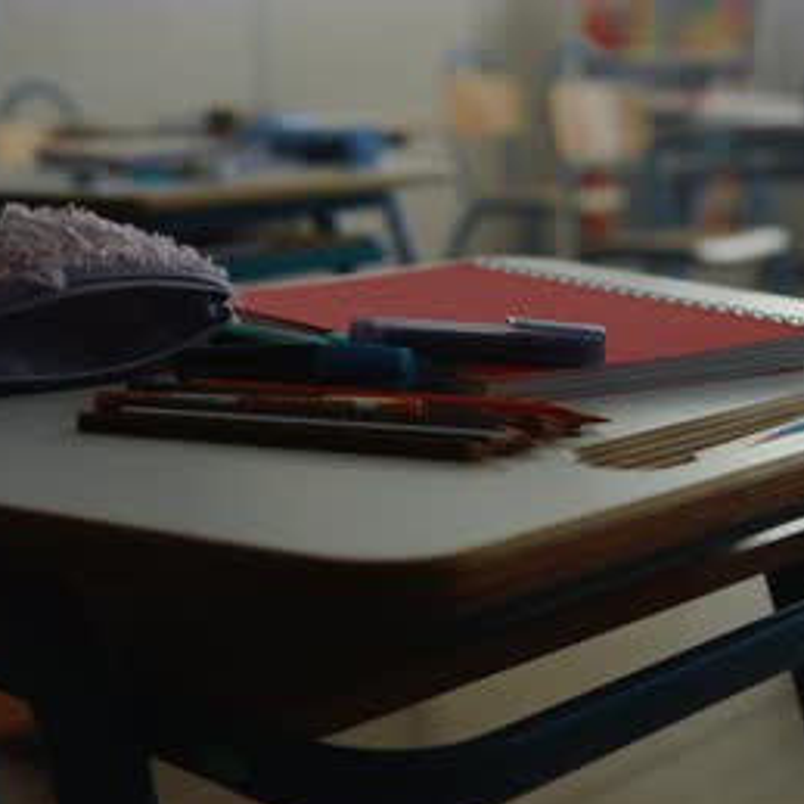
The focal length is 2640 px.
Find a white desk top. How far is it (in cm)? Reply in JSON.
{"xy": [172, 190], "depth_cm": 247.7}
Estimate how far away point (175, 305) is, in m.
1.113
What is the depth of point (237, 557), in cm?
82.6
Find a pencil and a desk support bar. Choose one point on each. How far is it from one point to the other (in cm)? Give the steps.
Pencil: pixel (485, 405), depth ~ 96.4 cm
Desk support bar: pixel (566, 721), depth ~ 97.5 cm
Gap in the image plane ~ 12.1 cm
Depth gap = 97.5 - 96.4 = 1.1 cm
Straight-line distance = sqrt(gap in the image plane**2 + depth gap**2) = sqrt(12.1**2 + 1.1**2) = 12.1 cm
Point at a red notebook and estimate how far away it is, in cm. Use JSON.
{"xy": [557, 299], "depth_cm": 120.5}
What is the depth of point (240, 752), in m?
0.952
